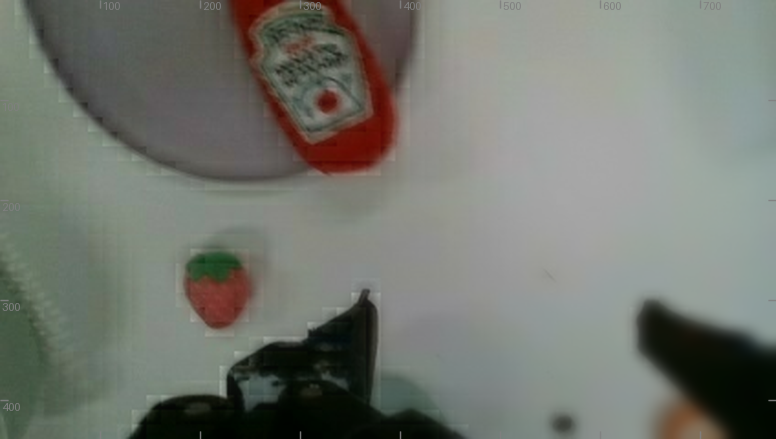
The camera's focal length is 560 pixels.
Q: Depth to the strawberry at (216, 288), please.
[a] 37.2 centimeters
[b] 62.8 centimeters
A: a
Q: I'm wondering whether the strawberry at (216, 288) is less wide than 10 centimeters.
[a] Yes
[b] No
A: a
